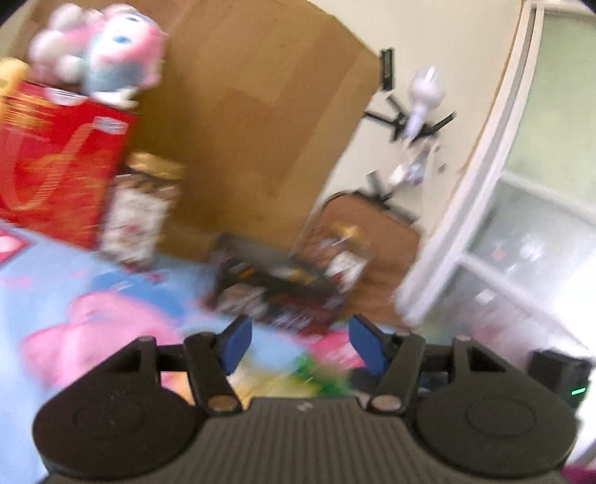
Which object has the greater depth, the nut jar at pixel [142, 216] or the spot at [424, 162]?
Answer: My answer is the spot at [424, 162].
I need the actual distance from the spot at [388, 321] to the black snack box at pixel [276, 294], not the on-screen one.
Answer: approx 16.0 inches
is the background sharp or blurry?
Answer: The background is blurry, while the gripper at the bottom looks sharper.
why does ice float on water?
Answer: Water expands as it freezes, so ice is less dense than liquid water.
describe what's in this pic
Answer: A black gripper with blue-tipped fingers faces a table with a colorful cover holding a red bag, jars and a dark box, with a big cardboard sheet behind them and a window on the right.
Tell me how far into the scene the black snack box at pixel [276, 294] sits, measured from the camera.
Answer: Maybe 15.0 inches.
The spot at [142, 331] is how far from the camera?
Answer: About 9.8 inches from the camera.
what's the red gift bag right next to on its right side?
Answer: a jar with a gold lid
